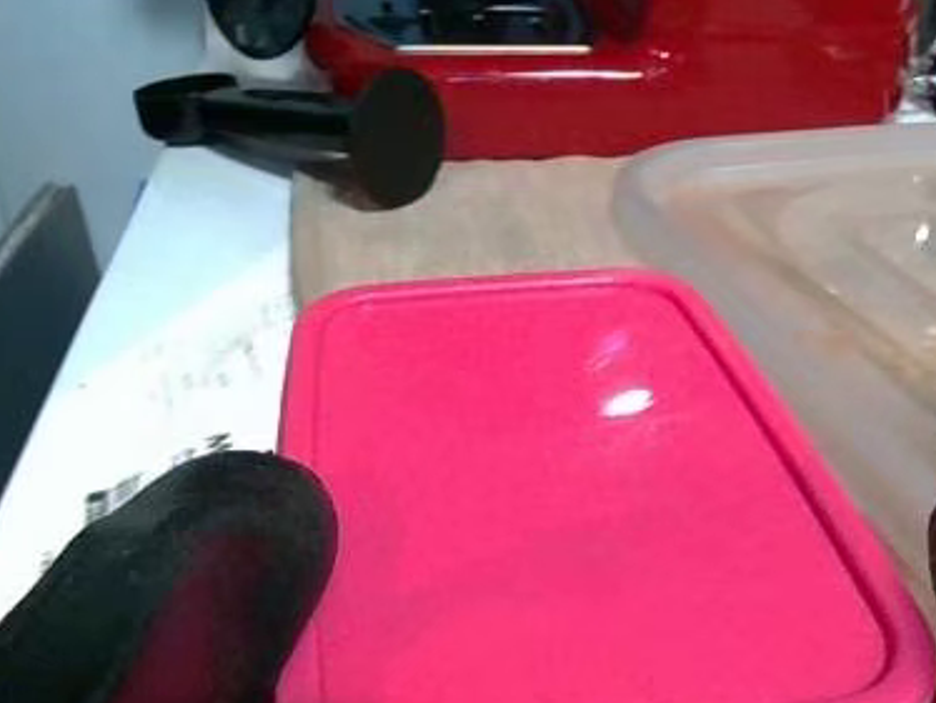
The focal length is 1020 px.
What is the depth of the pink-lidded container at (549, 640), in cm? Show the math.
Real size ≈ 6.0 cm
Endpoints: (301, 640), (929, 640)
Apparent size = 929 - 301 = 628 px
Distance from the camera = focal length * real size / apparent size = 1020 * 6.0 / 628 = 9.7 cm
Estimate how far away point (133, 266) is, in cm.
32.9
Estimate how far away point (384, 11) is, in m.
0.455
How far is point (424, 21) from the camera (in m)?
0.442
